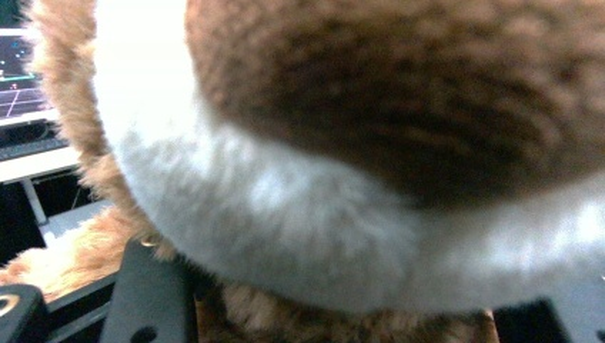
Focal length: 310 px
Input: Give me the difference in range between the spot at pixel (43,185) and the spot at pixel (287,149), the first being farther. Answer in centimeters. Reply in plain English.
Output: Estimated 145.7cm.
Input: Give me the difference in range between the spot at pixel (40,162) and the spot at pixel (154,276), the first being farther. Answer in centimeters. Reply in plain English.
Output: Estimated 103.6cm.
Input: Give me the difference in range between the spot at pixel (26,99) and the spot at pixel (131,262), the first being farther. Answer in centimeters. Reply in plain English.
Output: Estimated 118.5cm.
